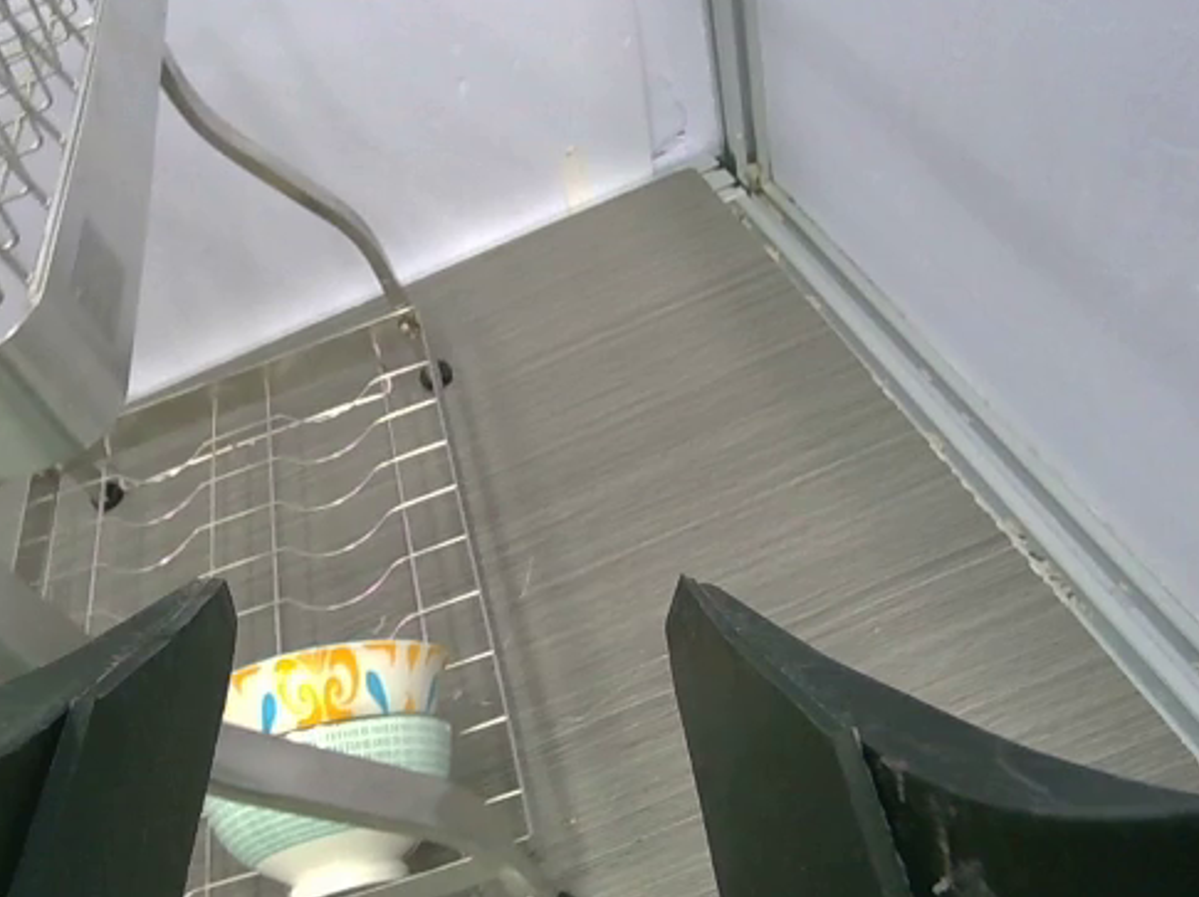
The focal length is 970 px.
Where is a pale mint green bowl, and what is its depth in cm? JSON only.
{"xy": [317, 858], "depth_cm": 39.2}
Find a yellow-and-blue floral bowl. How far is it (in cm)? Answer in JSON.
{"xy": [290, 693], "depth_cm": 40.7}
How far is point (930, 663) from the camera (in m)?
0.462
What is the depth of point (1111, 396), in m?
0.478
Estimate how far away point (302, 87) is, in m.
0.683
